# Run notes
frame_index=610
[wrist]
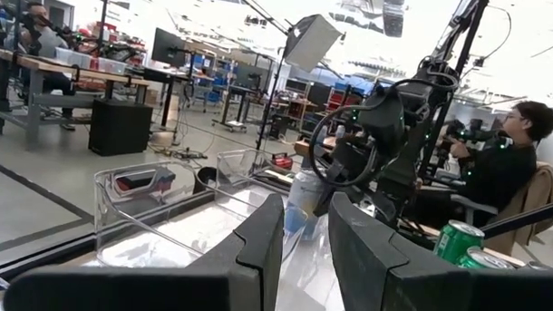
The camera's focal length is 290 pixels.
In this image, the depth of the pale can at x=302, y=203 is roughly 51.3 centimetres.
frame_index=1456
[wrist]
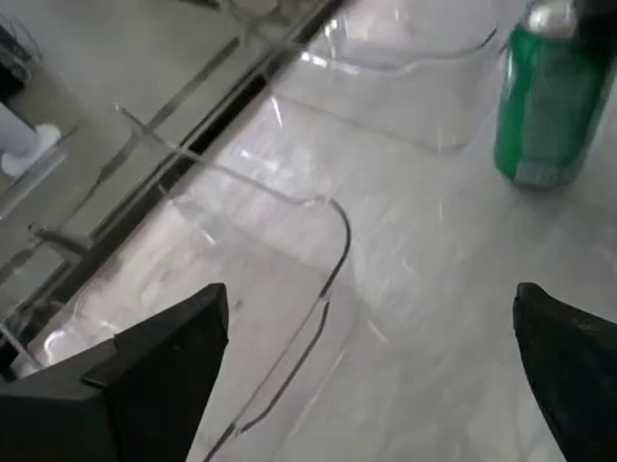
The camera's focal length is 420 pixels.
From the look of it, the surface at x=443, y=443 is 24.6 centimetres from the camera.
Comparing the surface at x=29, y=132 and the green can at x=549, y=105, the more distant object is the surface at x=29, y=132.
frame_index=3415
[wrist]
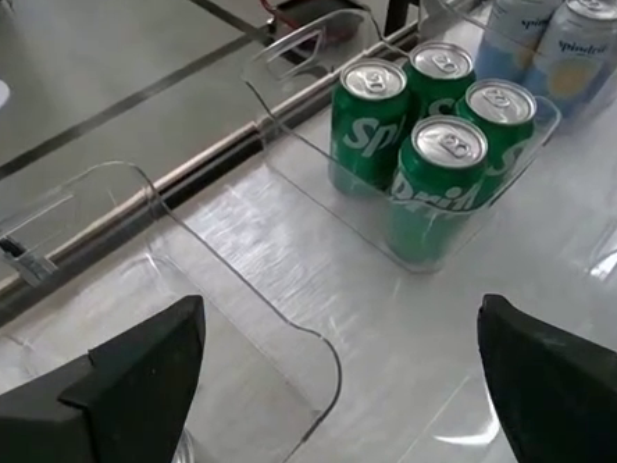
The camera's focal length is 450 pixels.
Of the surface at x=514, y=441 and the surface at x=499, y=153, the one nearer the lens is the surface at x=514, y=441.
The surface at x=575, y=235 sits 43.8 centimetres from the camera.
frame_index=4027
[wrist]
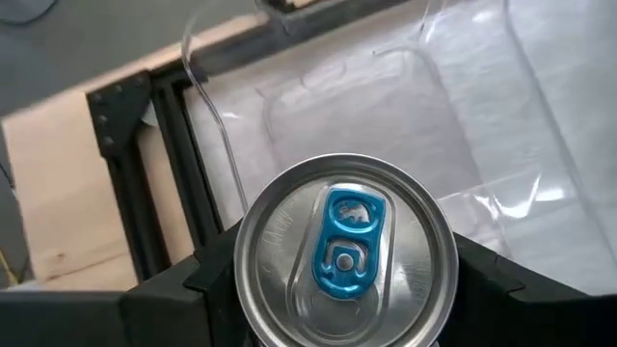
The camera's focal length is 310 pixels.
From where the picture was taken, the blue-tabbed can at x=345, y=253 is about 7.3 centimetres away.
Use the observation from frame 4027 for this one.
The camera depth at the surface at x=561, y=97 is 23.5 centimetres.
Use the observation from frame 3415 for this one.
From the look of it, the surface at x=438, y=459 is 32.3 centimetres from the camera.
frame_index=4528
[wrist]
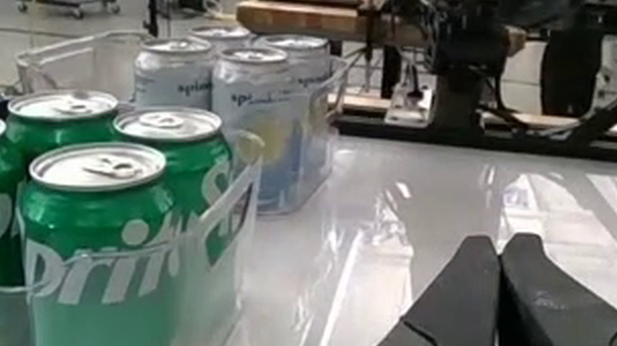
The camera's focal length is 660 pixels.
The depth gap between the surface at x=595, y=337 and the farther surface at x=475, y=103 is 68.4 centimetres.
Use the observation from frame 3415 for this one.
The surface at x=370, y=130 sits 38.1 centimetres from the camera.
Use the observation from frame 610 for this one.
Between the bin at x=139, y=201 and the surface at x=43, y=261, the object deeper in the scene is the bin at x=139, y=201.
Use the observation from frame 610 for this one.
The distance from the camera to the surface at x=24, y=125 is 291.4 centimetres.
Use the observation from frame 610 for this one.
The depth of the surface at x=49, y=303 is 3.7 centimetres.
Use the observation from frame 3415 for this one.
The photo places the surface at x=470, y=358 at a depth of 36.7 centimetres.
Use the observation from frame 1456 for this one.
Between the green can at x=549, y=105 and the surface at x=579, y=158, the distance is 6.0 centimetres.
